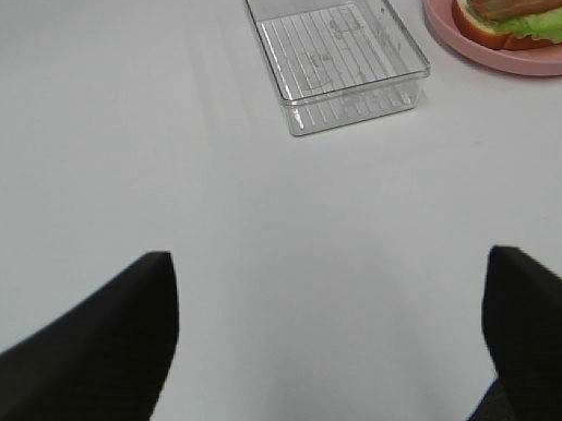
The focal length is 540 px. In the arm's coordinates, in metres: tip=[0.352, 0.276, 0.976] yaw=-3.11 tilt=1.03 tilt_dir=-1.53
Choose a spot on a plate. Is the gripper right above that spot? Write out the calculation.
Plate: at (528, 62)
Spot straight below the gripper: below the picture
Error right in the picture ≈ 0.187 m
Error up in the picture ≈ 0.319 m
Picture right, in the arm's axes = (cos(yaw), sin(yaw)) = (cos(-3.11), sin(-3.11)) = (-1.000, -0.032)
Picture up, in the arm's axes = (-sin(yaw), cos(yaw)) = (0.032, -1.000)
Move = error right · picture right + error up · picture up = 0.187 · (-1.000, -0.032) + 0.319 · (0.032, -1.000) = (-0.177, -0.325) m
Goal = tip + move = (0.352, 0.276) + (-0.177, -0.325) = (0.175, -0.049) m
Length of the move = √((-0.177)² + (-0.325)²) = 0.370 m
Lined up (within 0.02 m)? 0.370 ≥ 0.02, so no
